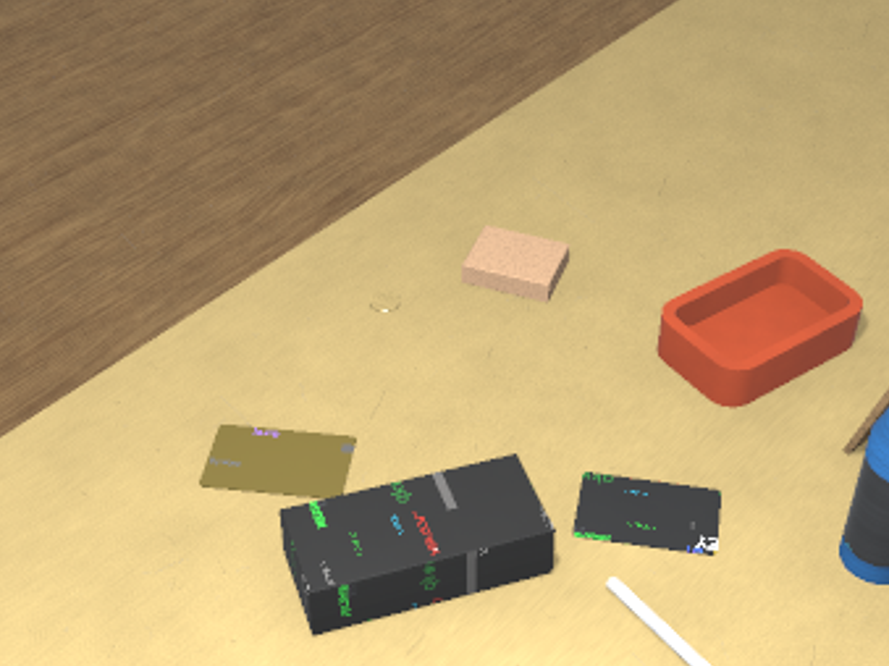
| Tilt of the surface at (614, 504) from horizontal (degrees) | 0 deg |
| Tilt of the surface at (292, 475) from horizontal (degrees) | 0 deg |
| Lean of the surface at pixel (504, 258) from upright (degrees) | 89 deg |
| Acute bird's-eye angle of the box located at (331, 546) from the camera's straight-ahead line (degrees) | 72 deg |
